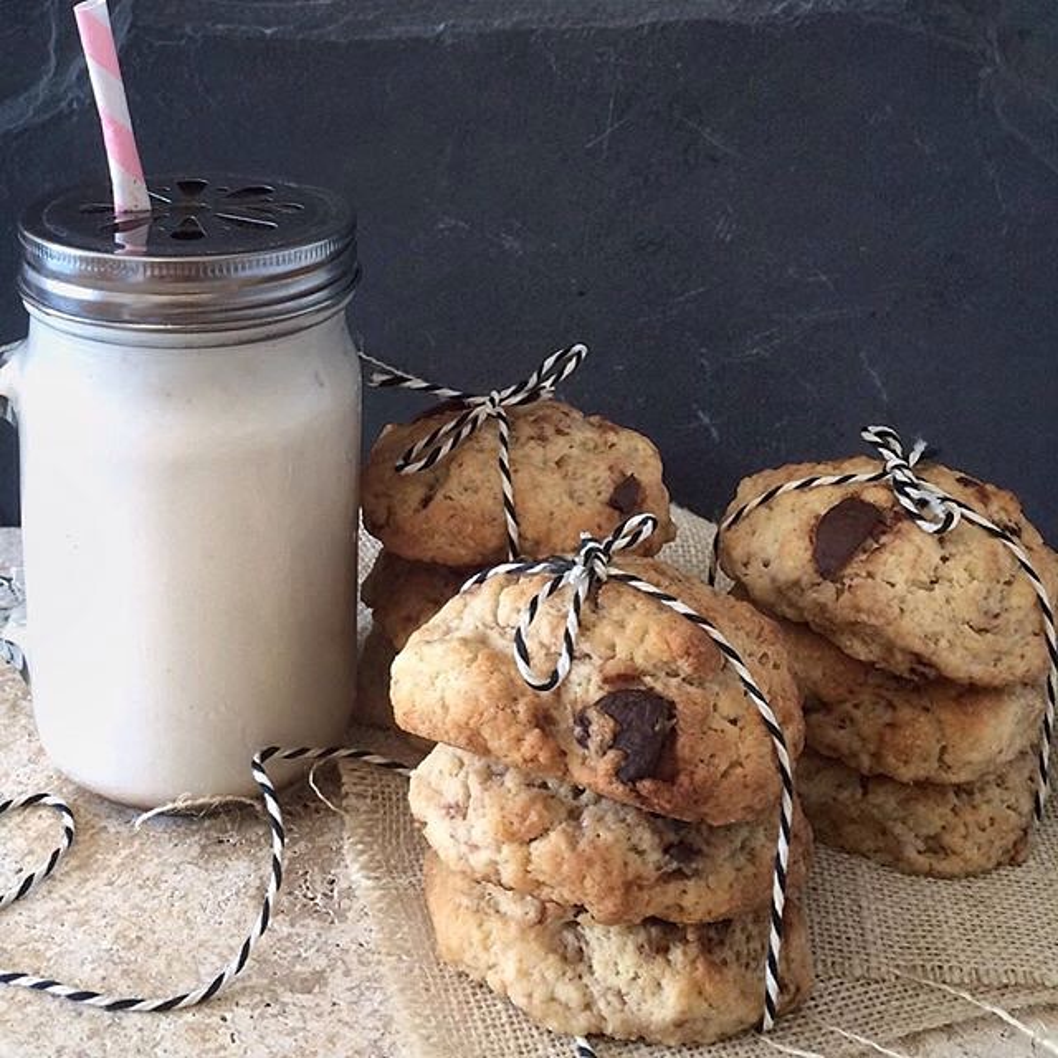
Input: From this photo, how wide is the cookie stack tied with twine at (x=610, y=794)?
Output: 7.5 cm
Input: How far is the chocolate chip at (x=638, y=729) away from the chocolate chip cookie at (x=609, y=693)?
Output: 0.9 cm
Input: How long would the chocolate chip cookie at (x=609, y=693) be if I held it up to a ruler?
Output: 7.7 cm
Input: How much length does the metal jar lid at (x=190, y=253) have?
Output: 6.6 cm
